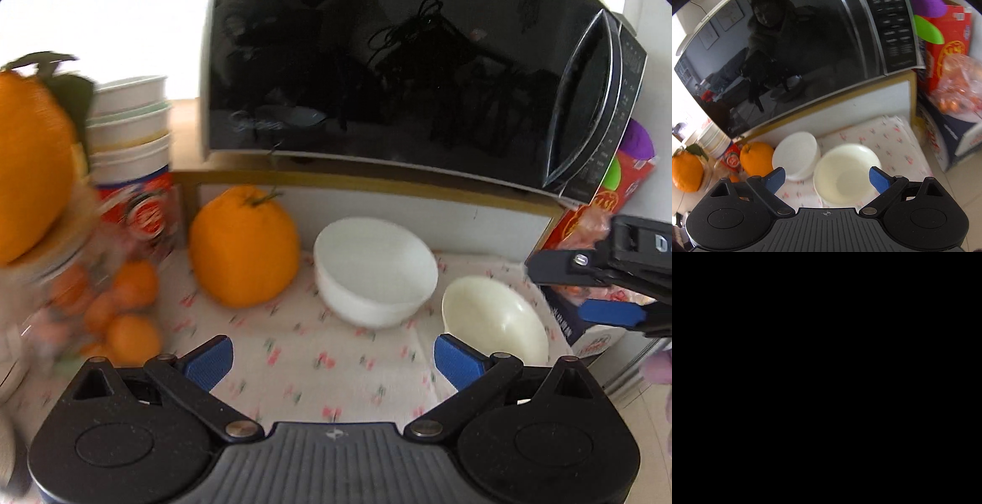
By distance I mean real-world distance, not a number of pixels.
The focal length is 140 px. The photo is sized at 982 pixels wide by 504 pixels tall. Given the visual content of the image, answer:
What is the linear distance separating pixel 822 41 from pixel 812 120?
18.8 cm

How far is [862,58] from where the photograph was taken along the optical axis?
8.06 inches

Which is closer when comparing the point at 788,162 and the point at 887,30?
the point at 887,30

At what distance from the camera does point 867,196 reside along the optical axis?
219 millimetres

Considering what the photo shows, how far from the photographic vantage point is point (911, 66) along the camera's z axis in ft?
0.684

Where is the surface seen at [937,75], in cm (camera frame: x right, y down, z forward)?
(35.1, -18.6, 33.3)

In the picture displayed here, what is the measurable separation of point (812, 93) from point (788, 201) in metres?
0.219

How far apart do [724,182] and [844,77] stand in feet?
0.723

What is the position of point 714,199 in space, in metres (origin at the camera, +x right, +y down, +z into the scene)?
(-0.058, 0.034, 0.051)

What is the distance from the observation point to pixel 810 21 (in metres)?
0.166

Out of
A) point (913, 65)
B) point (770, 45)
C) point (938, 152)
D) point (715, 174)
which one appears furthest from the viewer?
point (938, 152)

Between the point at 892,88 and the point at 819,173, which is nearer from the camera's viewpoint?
the point at 819,173

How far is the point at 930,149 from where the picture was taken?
502 millimetres

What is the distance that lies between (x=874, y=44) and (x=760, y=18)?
17.9 cm

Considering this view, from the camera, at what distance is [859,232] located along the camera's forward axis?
0.044 meters

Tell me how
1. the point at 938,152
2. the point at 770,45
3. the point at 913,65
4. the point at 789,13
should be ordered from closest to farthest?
the point at 789,13
the point at 770,45
the point at 913,65
the point at 938,152

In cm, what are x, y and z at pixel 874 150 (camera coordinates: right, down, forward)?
(9.3, 3.4, 27.7)

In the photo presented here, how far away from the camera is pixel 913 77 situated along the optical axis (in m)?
0.275

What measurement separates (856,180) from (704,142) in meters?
0.370

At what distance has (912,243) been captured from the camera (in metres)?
0.034

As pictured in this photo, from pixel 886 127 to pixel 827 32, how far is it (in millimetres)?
223

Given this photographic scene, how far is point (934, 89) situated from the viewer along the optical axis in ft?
1.216
